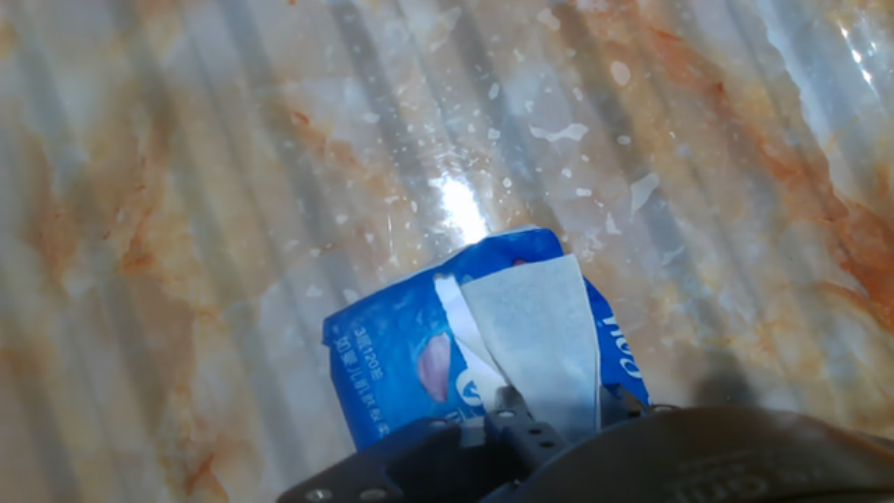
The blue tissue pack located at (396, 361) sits 21.0 cm from the camera.
